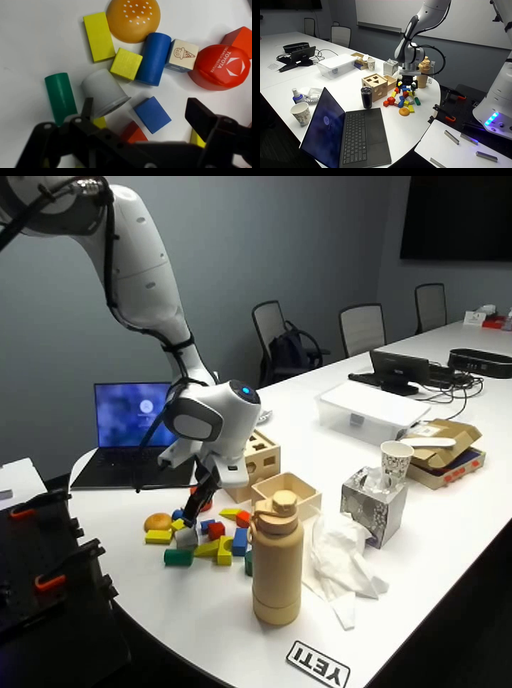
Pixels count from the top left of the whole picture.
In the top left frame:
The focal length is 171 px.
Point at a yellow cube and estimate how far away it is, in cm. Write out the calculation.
Pixel: (126, 64)
Endpoints: (121, 77), (131, 51)
Span in pixels = sqrt((131 - 121)**2 + (77 - 51)**2) = 28 px
Physical span ~ 3.3 cm
Distance from the camera = focal length * physical span / span in pixels = 171 * 3.3 / 28 = 20.2 cm
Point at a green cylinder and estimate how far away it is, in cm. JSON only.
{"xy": [60, 97], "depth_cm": 19.8}
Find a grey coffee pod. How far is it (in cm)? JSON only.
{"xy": [103, 89], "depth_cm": 18.5}
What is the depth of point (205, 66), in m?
0.20
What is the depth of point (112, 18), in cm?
22.4
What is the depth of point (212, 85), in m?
0.21
